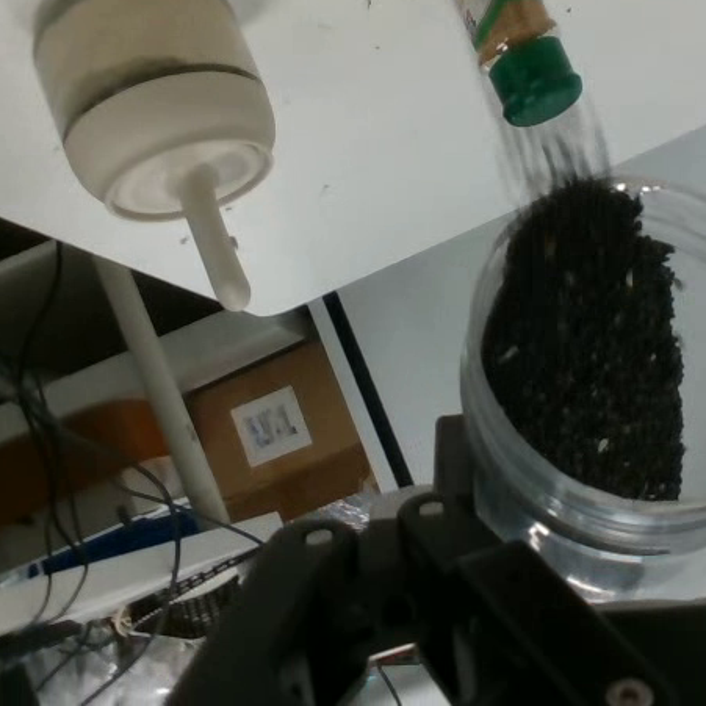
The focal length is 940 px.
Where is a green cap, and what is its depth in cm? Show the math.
Location: (537, 83)
Endpoints: (521, 44), (550, 118)
Span in the image = √((550 - 521)² + (118 - 44)²) = 79 px
True span ≈ 3.5 cm
Depth = focal length × true span / span in the image = 940 × 3.5 / 79 = 41.6 cm
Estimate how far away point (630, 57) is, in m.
0.67
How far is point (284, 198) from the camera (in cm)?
66.2
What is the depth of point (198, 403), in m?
1.50
